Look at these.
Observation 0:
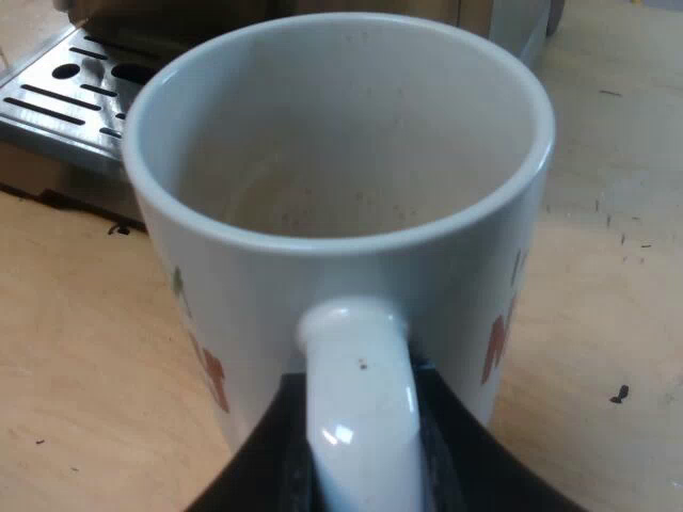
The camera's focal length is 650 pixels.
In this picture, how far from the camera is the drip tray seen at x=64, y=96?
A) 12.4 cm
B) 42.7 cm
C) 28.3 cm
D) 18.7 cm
B

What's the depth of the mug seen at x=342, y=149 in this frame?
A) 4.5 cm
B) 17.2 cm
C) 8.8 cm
B

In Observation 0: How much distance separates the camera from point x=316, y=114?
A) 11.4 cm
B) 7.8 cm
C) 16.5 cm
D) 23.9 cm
C

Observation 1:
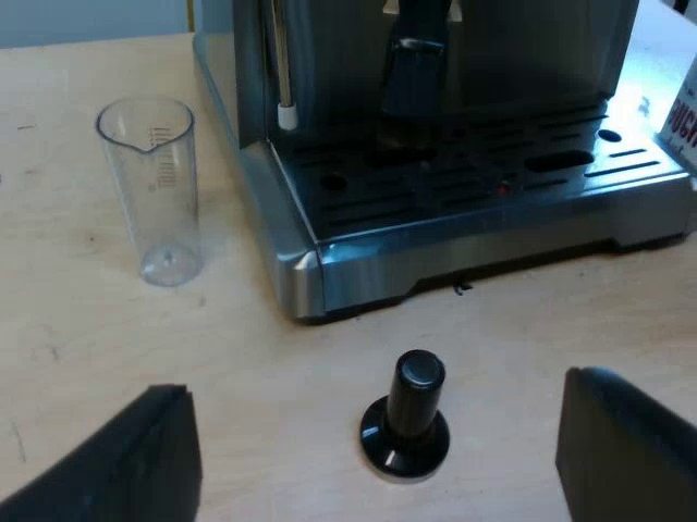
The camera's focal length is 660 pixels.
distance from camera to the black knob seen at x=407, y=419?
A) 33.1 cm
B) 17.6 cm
A

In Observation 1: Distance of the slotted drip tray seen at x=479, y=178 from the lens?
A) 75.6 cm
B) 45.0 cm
B

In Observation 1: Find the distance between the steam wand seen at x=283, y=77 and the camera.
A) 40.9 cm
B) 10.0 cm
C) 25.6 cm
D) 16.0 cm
A

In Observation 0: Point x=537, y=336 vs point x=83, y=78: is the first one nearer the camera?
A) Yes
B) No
A

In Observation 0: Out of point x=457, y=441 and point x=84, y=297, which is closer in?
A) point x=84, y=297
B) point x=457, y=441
B

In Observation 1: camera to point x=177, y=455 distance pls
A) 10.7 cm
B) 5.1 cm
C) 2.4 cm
A

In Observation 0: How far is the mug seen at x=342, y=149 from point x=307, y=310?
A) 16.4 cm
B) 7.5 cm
B

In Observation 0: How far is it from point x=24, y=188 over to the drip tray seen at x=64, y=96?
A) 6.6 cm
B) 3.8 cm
A

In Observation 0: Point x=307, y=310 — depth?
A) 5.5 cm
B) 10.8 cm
B

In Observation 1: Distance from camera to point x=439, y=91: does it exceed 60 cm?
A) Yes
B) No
B

